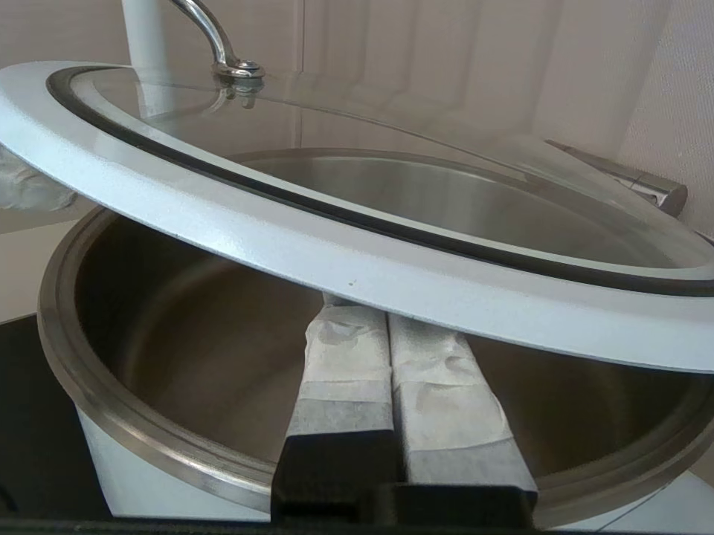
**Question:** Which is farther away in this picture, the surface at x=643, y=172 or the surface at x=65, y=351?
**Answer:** The surface at x=643, y=172.

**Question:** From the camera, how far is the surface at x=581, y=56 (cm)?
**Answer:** 36.1 cm.

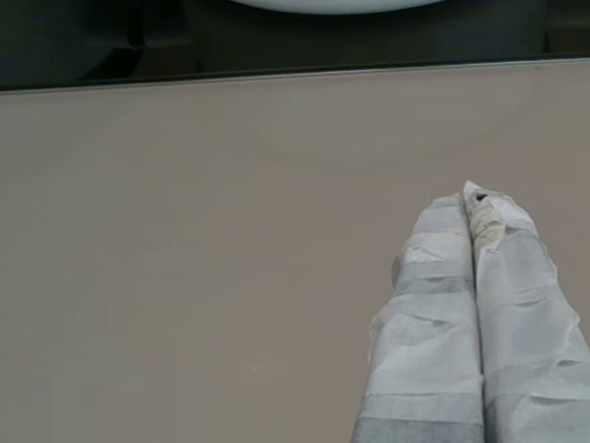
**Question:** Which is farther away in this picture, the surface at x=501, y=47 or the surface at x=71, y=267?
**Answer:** The surface at x=501, y=47.

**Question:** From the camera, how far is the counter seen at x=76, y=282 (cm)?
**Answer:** 31.9 cm.

